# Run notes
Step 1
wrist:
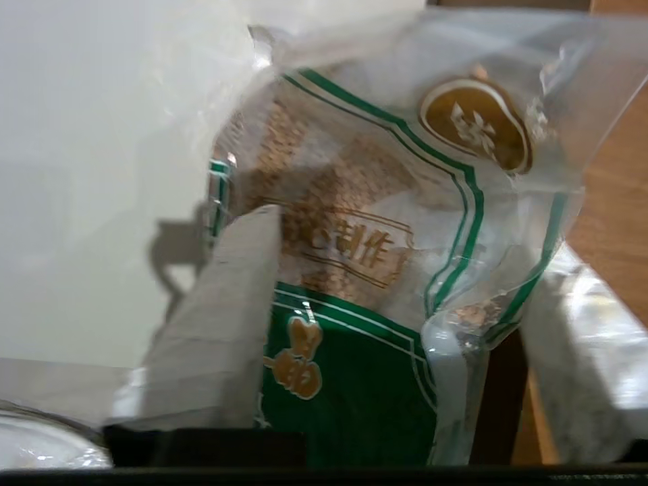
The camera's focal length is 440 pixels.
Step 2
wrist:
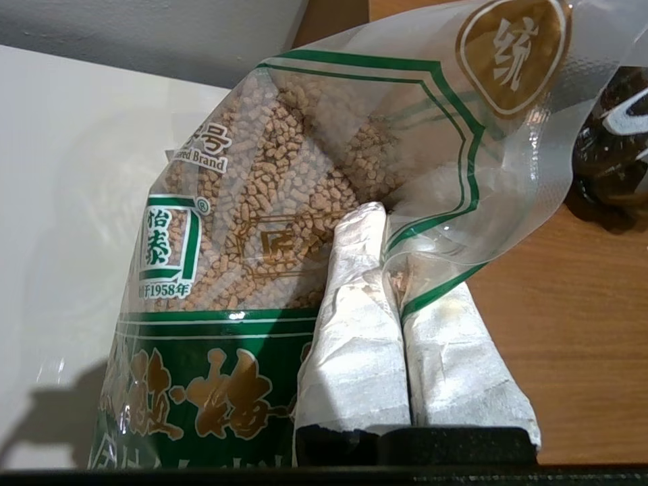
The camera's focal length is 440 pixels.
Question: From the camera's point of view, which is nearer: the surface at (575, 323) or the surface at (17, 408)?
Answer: surface at (575, 323)

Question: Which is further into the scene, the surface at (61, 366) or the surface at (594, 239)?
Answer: surface at (61, 366)

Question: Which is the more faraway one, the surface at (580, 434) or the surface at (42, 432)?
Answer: surface at (42, 432)

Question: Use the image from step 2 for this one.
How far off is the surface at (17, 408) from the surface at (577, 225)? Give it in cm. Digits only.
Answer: 23.8

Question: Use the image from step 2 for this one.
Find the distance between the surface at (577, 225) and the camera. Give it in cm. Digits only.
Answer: 12.9

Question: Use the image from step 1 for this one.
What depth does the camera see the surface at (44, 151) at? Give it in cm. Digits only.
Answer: 24.4

